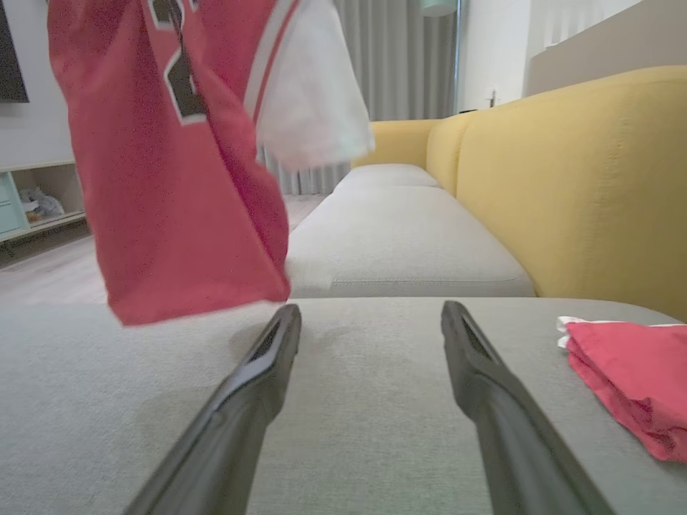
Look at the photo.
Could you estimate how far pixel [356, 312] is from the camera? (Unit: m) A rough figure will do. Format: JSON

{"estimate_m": 0.43}

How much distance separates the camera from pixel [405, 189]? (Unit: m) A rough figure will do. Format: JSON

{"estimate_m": 1.43}

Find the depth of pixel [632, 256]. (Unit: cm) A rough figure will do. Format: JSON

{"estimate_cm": 51}

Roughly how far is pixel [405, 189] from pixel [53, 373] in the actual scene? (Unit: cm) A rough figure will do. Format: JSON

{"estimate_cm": 127}

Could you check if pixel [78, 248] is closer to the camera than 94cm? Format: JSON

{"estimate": false}

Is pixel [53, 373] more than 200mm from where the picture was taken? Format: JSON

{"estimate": true}

